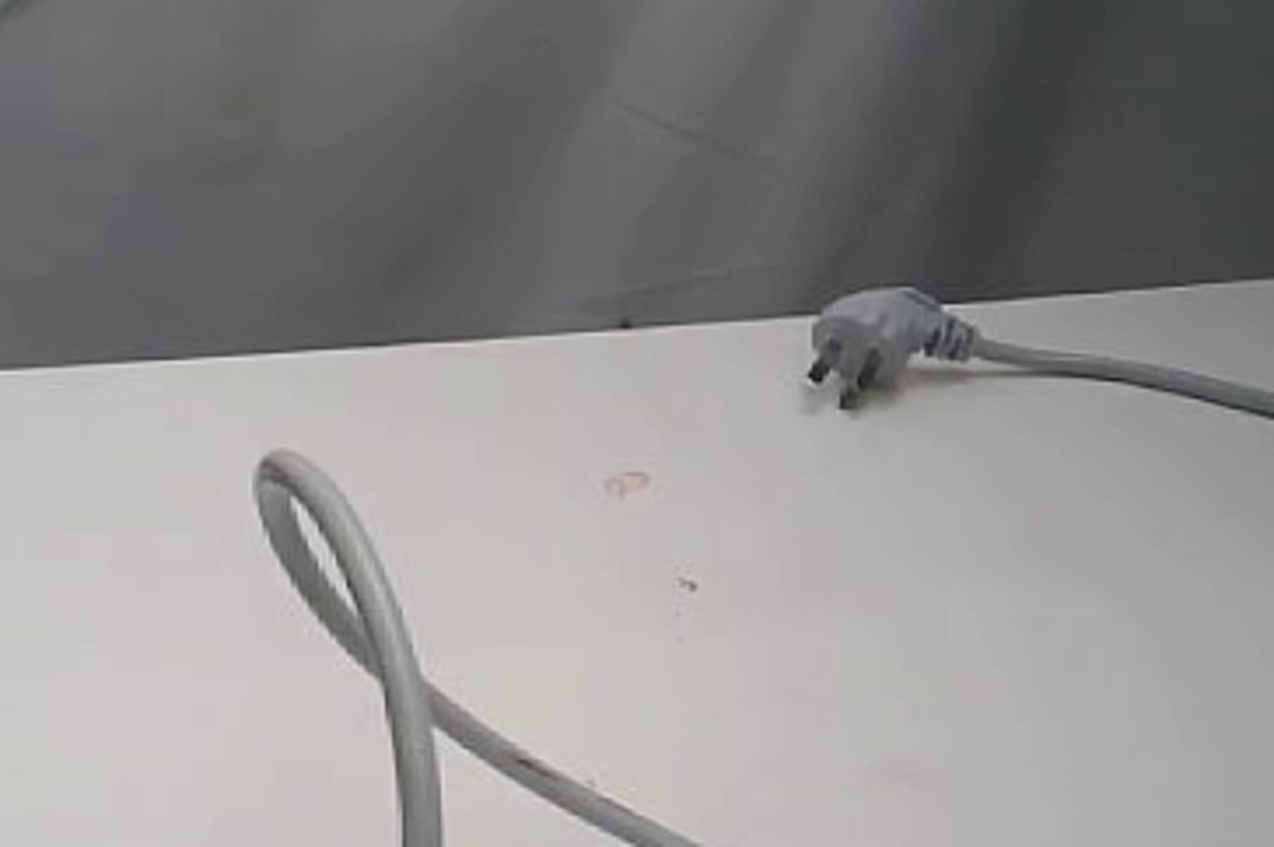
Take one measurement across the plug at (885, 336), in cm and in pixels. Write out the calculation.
True size: about 5.4 cm
Opposite edges: (812, 365), (949, 311)
Size in the image = sqrt((949 - 812)^2 + (365 - 311)^2) = 147 px
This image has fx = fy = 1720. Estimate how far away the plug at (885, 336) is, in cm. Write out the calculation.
Distance from the camera = focal length * true size / size in the image = 1720 * 5.4 / 147 = 63.2 cm
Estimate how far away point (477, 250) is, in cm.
97.0
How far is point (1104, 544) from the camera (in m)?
0.528
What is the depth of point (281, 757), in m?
0.459
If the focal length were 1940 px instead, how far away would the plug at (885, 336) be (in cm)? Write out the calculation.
Distance from the camera = focal length * true size / size in the image = 1940 * 5.4 / 147 = 71.3 cm
